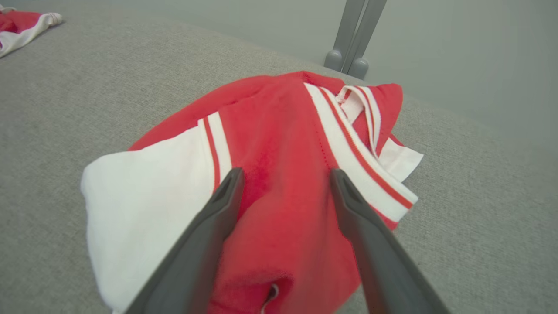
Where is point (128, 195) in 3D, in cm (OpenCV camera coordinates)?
(-8.0, 2.1, 11.3)

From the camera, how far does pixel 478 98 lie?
0.469 meters

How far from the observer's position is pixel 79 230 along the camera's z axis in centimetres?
14.3

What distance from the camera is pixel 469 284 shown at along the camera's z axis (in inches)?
5.79

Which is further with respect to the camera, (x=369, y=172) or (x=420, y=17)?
(x=420, y=17)

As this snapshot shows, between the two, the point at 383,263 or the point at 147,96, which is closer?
the point at 383,263

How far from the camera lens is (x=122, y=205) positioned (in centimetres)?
10.9

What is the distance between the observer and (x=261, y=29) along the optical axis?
0.561 meters

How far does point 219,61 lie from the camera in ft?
0.845

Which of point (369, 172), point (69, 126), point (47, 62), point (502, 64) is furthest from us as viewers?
point (502, 64)

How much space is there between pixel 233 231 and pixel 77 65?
0.286m

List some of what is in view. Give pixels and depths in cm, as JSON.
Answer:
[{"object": "grey post", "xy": [359, 36], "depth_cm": 48.1}]

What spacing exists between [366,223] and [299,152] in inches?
1.82

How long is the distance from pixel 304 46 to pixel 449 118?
405 millimetres

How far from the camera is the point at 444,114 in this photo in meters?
0.254

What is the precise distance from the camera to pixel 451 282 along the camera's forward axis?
0.482ft

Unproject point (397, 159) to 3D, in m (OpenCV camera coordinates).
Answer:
(0.097, 0.003, 0.175)
